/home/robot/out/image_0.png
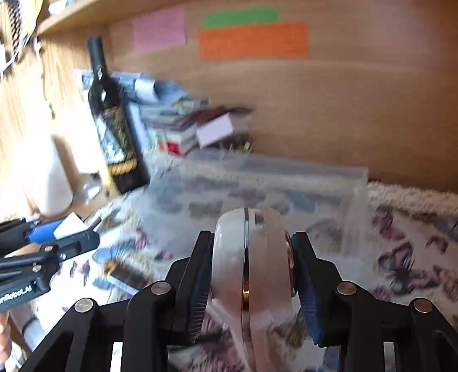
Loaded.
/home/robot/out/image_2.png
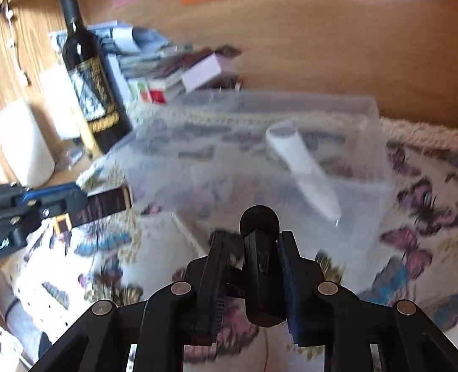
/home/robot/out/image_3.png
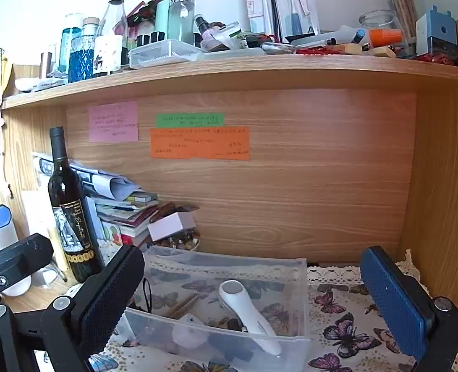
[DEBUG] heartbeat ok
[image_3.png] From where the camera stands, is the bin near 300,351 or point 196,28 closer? the bin near 300,351
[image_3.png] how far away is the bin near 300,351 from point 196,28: 460mm
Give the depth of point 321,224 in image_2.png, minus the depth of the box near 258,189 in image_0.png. -198mm
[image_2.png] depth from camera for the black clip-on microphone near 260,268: 99mm
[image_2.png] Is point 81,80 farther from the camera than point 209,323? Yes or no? yes
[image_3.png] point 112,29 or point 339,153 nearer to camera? point 112,29
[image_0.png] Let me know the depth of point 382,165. 401mm
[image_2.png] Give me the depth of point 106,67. 347mm
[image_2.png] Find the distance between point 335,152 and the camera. 304mm
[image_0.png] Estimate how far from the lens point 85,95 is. 485mm
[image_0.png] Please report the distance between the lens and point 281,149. 482mm
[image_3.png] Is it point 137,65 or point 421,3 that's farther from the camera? point 421,3
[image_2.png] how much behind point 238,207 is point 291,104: 62mm
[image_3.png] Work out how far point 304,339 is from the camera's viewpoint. 220mm
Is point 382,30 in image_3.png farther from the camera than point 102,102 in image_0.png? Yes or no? no
